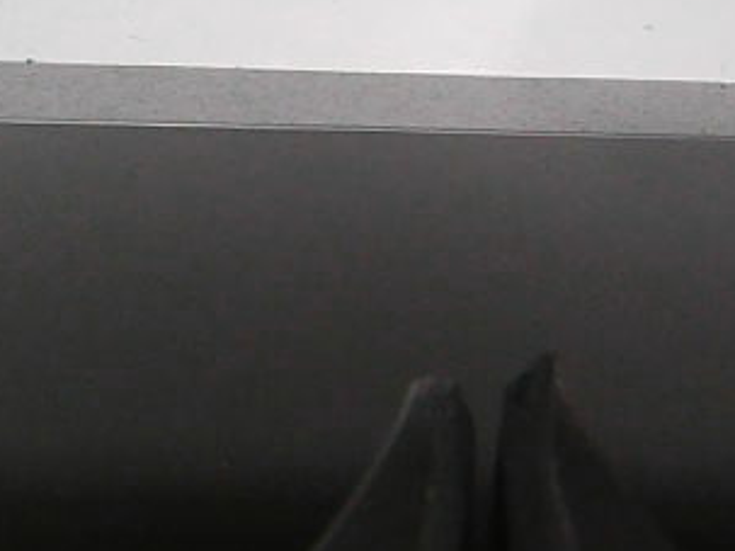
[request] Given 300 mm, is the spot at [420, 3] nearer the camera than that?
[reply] no
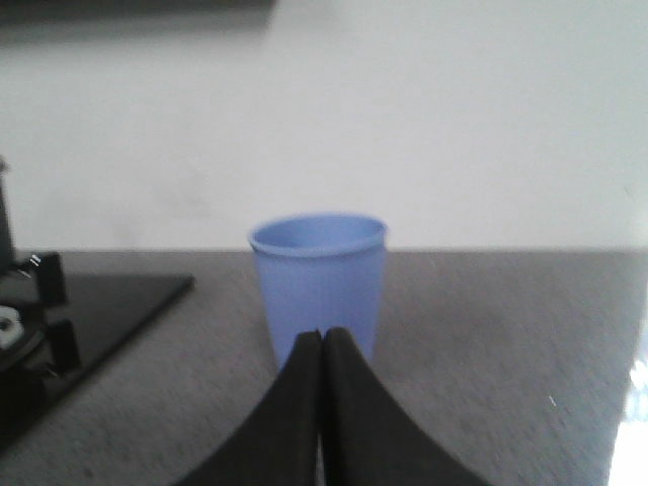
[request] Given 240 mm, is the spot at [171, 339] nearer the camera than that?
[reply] no
